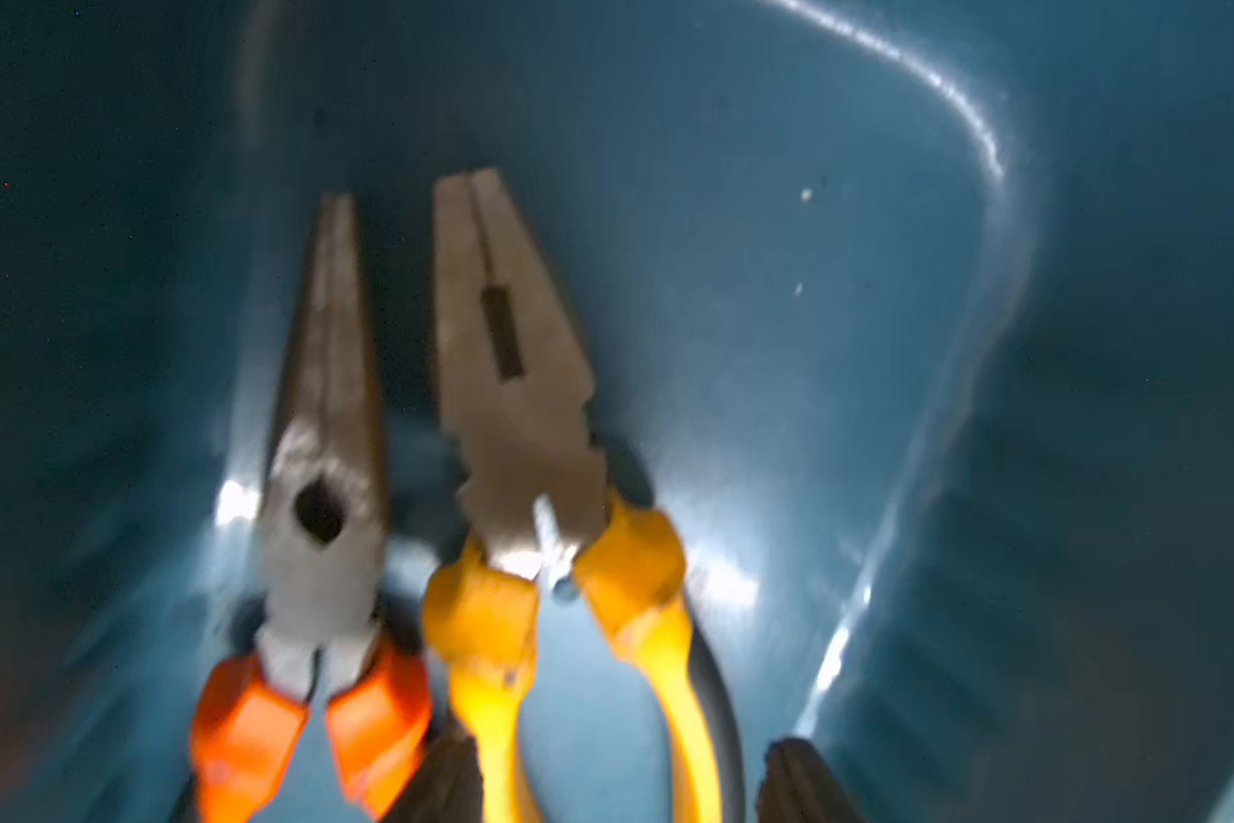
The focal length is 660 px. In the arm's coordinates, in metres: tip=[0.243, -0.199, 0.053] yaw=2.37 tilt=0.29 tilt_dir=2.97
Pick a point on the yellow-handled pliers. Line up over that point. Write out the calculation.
Yellow-handled pliers: pixel (552, 526)
Where the gripper would land: (576, 602)
Offset right in the image ≈ -0.007 m
Offset up in the image ≈ 0.024 m
Image right, in the arm's axes = (cos(yaw), sin(yaw)) = (cos(2.37), sin(2.37)) = (-0.717, 0.697)
Image up, in the arm's axes = (-sin(yaw), cos(yaw)) = (-0.697, -0.717)
Move = offset right × image right + offset up × image up = -0.007 × (-0.717, 0.697) + 0.024 × (-0.697, -0.717) = (-0.012, -0.022) m
Goal = tip + move = (0.243, -0.199) + (-0.012, -0.022) = (0.231, -0.221) m
Length of the move = √((-0.012)² + (-0.022)²) = 0.025 m
Lined up before the move (within 0.02 m)? 0.025 ≥ 0.02, so no
